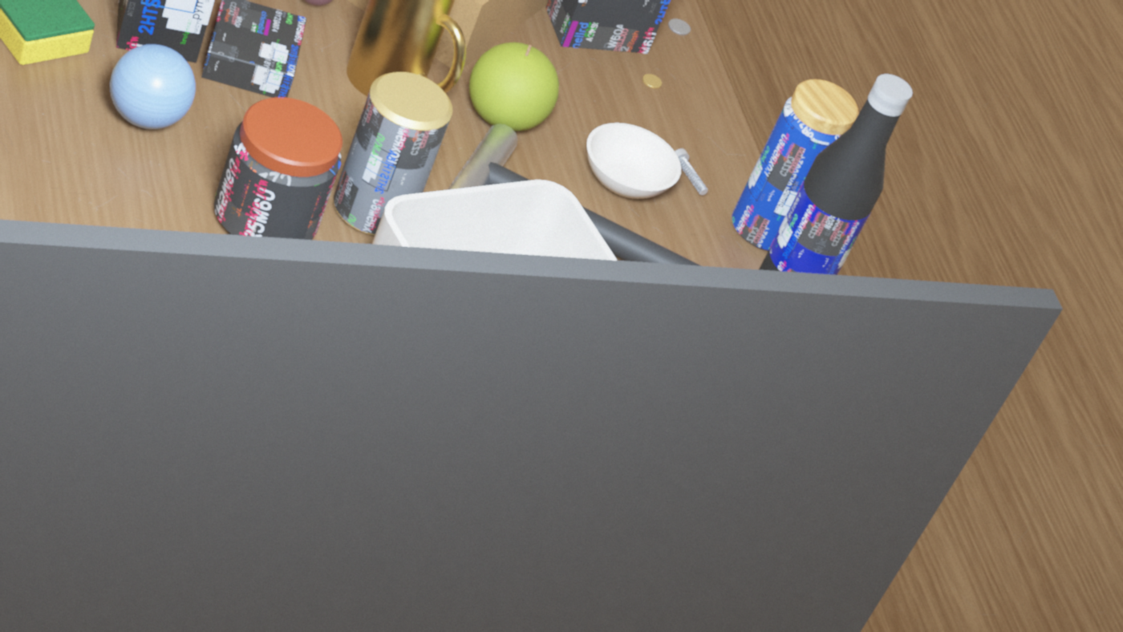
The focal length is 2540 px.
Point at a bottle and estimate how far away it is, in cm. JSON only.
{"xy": [840, 188], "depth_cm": 201.8}
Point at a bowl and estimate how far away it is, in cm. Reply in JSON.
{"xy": [632, 160], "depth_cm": 218.6}
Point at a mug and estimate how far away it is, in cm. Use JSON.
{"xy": [403, 41], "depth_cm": 210.0}
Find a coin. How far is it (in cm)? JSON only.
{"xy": [679, 26], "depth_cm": 235.8}
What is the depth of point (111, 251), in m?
1.566
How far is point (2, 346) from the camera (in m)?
1.604
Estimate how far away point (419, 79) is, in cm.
198.1
